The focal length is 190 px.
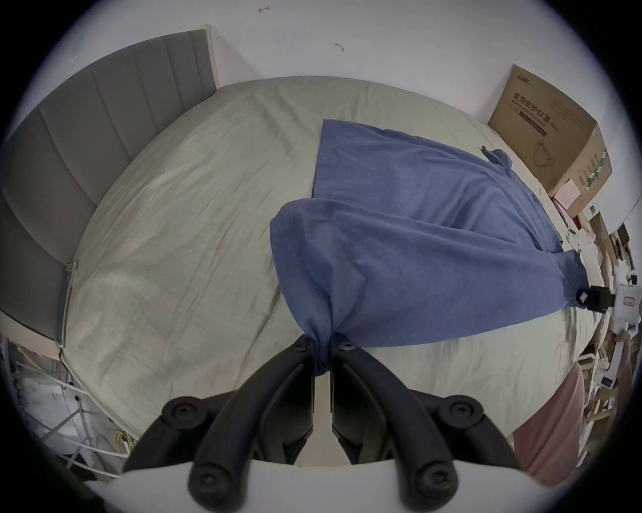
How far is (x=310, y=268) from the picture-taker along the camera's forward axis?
14.3cm

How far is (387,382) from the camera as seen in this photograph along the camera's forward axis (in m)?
0.06

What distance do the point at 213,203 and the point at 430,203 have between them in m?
0.28

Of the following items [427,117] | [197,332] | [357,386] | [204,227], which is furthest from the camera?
[427,117]

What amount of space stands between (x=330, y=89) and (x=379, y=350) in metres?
0.70

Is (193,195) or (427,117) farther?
(427,117)

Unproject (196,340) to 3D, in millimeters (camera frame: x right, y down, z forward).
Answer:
(-107, 72, 131)

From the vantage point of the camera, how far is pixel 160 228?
7.20 inches

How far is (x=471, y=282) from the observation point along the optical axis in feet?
0.56

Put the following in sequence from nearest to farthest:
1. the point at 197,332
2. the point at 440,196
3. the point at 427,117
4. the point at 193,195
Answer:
1. the point at 197,332
2. the point at 193,195
3. the point at 440,196
4. the point at 427,117

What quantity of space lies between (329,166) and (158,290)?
0.845ft

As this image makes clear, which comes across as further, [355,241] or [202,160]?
[202,160]

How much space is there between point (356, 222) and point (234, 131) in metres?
0.31

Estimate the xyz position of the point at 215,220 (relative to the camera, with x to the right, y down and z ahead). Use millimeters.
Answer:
(-118, -41, 190)

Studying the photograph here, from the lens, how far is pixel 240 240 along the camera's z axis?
17.9 cm

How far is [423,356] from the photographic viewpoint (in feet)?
0.46

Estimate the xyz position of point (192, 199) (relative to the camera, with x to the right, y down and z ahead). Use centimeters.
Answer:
(-16.9, -7.6, 20.6)

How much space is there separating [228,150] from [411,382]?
0.39 meters

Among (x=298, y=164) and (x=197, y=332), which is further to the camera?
(x=298, y=164)

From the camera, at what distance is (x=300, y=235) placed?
14.8 cm

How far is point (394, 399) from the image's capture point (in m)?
0.05

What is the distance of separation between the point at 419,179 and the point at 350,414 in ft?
0.96

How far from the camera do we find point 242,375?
0.400ft
